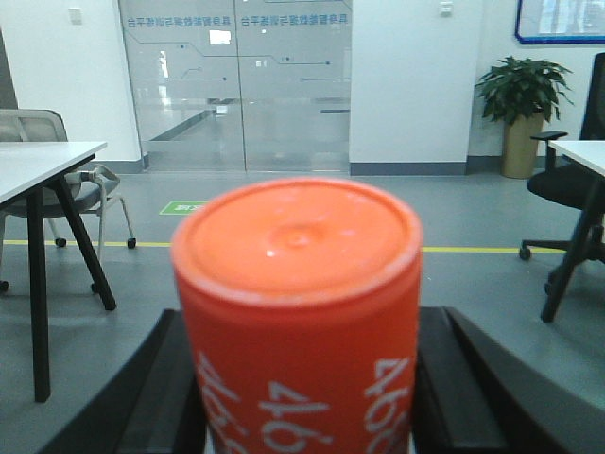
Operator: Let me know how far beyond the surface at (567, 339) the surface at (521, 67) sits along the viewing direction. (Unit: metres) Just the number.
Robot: 1.72
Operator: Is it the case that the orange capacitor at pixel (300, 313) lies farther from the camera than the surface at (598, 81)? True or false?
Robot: false
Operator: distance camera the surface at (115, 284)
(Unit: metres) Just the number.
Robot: 2.27
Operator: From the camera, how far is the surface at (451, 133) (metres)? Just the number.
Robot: 3.76
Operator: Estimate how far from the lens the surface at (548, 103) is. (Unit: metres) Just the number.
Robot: 3.46
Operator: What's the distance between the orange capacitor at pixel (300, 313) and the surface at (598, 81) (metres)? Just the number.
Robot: 2.73
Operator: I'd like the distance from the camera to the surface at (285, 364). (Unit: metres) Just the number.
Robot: 0.07
